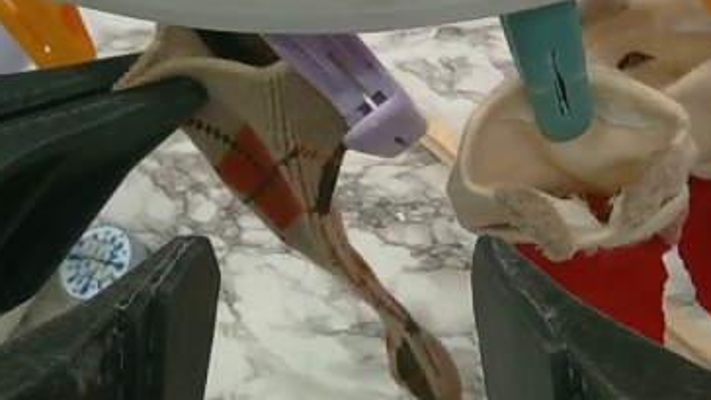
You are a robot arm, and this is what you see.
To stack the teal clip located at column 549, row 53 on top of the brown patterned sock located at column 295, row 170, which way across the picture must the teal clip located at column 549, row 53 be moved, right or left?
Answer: Left.
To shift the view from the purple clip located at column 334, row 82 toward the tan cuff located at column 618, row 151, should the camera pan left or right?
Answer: Right.
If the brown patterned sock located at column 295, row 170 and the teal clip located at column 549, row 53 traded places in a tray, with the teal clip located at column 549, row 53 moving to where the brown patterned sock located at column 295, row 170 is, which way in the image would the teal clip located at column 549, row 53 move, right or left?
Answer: Left.
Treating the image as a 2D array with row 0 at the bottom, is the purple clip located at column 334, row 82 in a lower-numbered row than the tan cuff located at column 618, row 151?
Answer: No.
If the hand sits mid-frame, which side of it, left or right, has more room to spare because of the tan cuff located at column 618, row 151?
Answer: Left.
